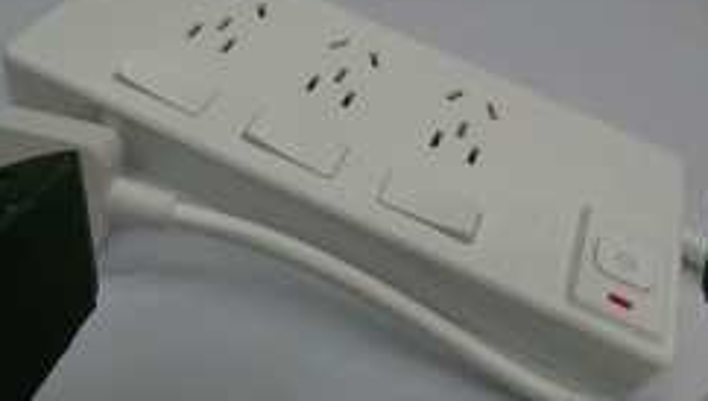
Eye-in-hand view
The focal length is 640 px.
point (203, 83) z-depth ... 0.19 m.
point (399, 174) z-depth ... 0.19 m.
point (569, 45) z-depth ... 0.28 m.
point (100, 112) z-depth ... 0.18 m.
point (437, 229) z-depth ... 0.18 m.
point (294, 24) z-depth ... 0.22 m.
